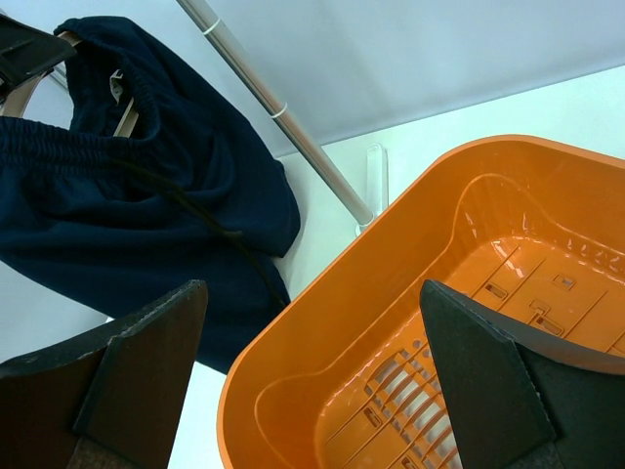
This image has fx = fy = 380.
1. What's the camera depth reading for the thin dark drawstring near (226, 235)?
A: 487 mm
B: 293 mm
A
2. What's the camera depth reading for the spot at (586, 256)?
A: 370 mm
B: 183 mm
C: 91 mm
A
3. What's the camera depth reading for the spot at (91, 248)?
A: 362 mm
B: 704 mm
A
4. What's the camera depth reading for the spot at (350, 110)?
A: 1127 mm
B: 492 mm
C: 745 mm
C
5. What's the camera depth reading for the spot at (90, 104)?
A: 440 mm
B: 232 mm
A
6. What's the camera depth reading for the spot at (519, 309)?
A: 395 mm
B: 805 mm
A
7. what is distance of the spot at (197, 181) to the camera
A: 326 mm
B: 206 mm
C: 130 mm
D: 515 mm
D
